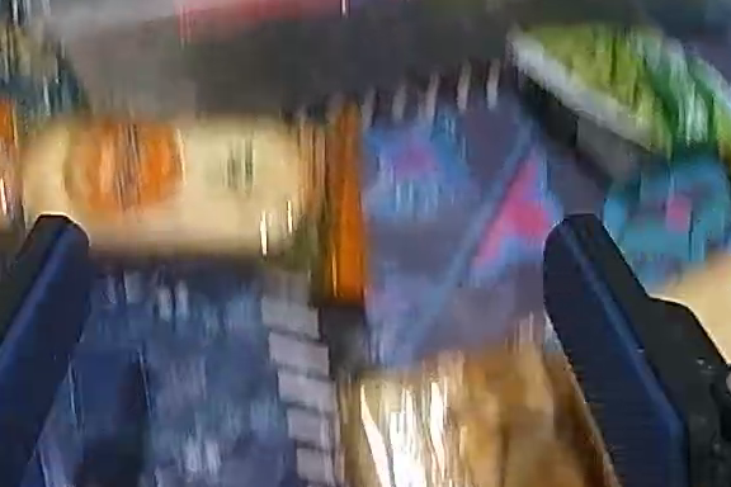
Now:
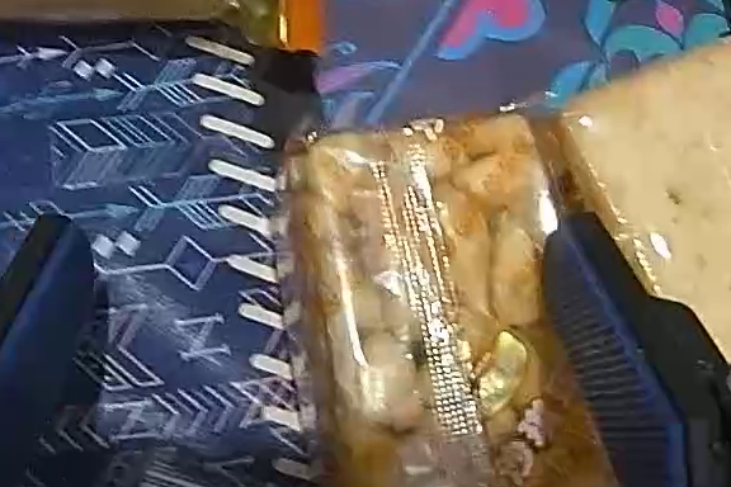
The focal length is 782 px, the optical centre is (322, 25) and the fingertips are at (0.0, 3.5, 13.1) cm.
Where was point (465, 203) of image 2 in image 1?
[481, 425]
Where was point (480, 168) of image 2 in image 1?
[495, 389]
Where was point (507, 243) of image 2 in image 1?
[515, 456]
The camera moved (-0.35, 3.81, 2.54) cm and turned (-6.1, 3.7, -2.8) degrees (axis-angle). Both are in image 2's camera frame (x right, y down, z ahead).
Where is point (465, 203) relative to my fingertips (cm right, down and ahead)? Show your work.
In image 1: (481, 425)
Lens distortion: too large to triangulate
Depth by eye ≈ 12.3 cm
Right of the camera = (x - centre x) * depth / focal length = (465 - 322) * 12.3 / 782 = 2.2 cm
Down from the camera = (y - centre y) * depth / focal length = (203 - 25) * 12.3 / 782 = 2.8 cm
Offset = (right, down, depth) - fingertips = (2.2, 2.8, 12.3) - (0.0, 3.5, 13.1) = (2.2, -0.7, -0.8) cm
Would the fingertips close on that exact spot? maybe
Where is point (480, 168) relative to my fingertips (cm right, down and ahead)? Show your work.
In image 1: (495, 389)
Lens distortion: too large to triangulate
Depth by eye ≈ 12.6 cm
Right of the camera = (x - centre x) * depth / focal length = (480 - 322) * 12.6 / 782 = 2.5 cm
Down from the camera = (y - centre y) * depth / focal length = (168 - 25) * 12.6 / 782 = 2.3 cm
Offset = (right, down, depth) - fingertips = (2.5, 2.3, 12.6) - (0.0, 3.5, 13.1) = (2.5, -1.2, -0.5) cm
Would the fingertips close on that exact spot? maybe
